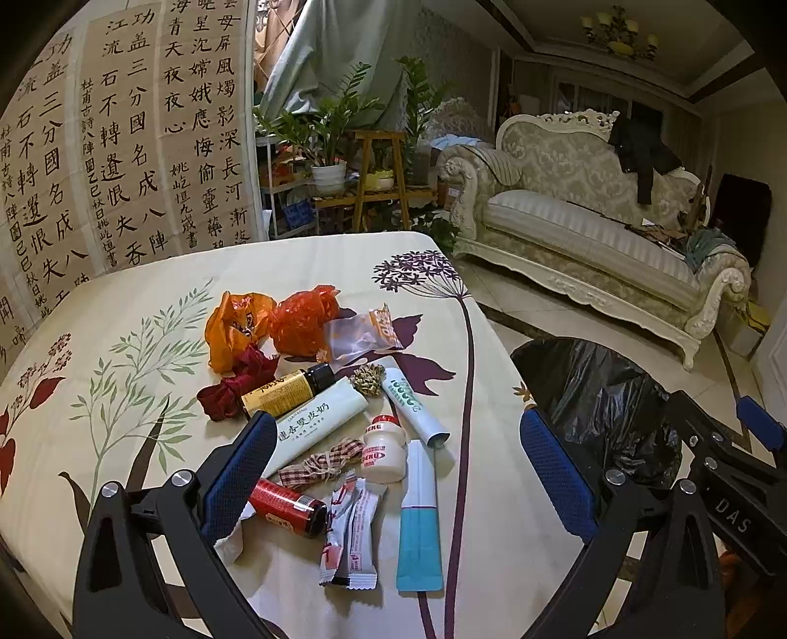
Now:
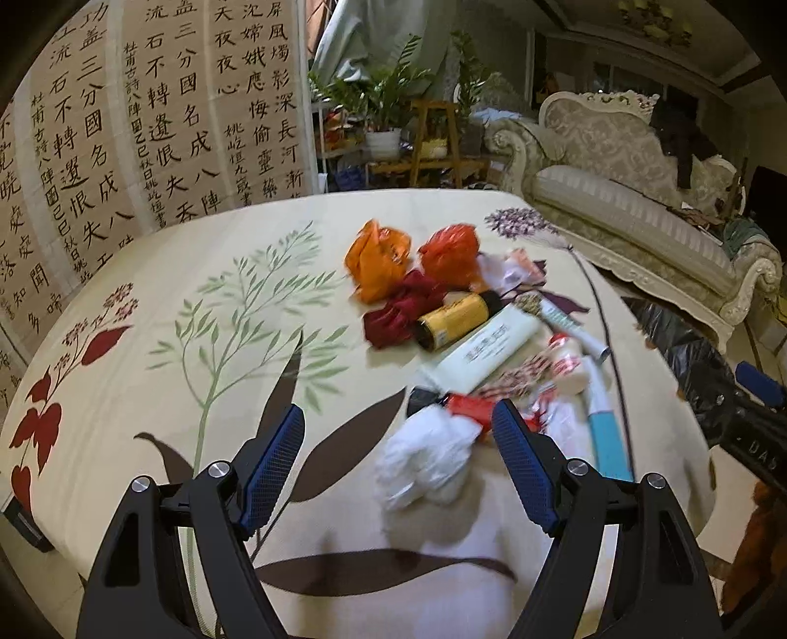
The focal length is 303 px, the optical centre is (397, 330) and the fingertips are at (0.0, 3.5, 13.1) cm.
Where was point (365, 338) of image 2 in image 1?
[204, 411]
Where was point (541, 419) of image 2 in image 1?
[330, 510]
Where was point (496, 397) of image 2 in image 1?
[290, 482]
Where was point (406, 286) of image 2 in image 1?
[243, 362]
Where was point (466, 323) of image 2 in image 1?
[286, 402]
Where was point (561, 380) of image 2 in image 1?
[365, 470]
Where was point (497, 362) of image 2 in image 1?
[306, 444]
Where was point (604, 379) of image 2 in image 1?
[437, 465]
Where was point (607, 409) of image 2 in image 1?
[428, 503]
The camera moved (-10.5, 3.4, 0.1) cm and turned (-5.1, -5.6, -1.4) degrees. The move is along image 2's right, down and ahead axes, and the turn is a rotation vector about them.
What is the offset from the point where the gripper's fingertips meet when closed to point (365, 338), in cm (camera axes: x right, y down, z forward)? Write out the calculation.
In image 1: (204, 411)
Lens distortion: too large to triangulate
Depth by eye ≈ 20.3 cm
Right of the camera = (x − centre x) × depth / focal length = (365 − 397) × 20.3 / 303 = -2.1 cm
Down from the camera = (y − centre y) × depth / focal length = (338 − 330) × 20.3 / 303 = 0.5 cm
Offset = (right, down, depth) − fingertips = (-2.1, 0.5, 20.3) − (0.0, 3.5, 13.1) = (-2.1, -3.0, 7.2) cm
If I closed now, would that point be between the fingertips? no
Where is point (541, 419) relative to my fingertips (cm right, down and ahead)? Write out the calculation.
In image 1: (330, 510)
Lens distortion: too large to triangulate
Depth by eye ≈ 15.3 cm
Right of the camera ≈ 8.2 cm
Down from the camera ≈ 5.1 cm
Offset = (right, down, depth) − fingertips = (8.2, 5.1, 15.3) − (0.0, 3.5, 13.1) = (8.2, 1.6, 2.2) cm
If I closed now, would that point be between the fingertips? no
